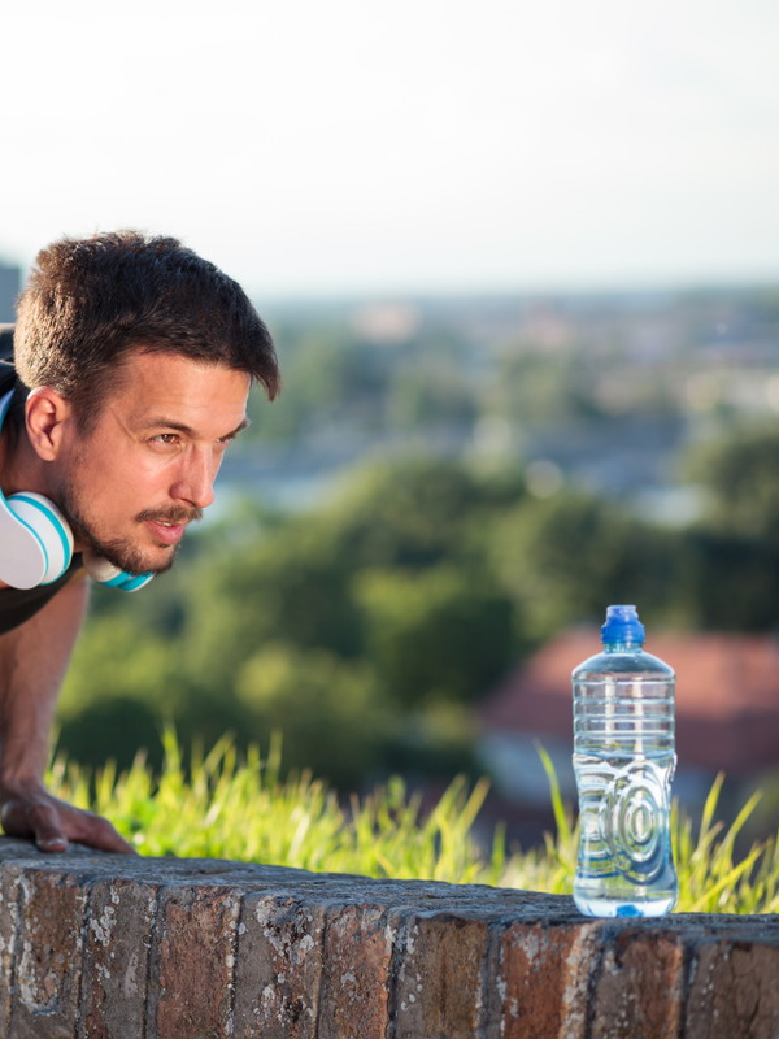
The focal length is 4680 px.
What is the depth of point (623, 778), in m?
3.256
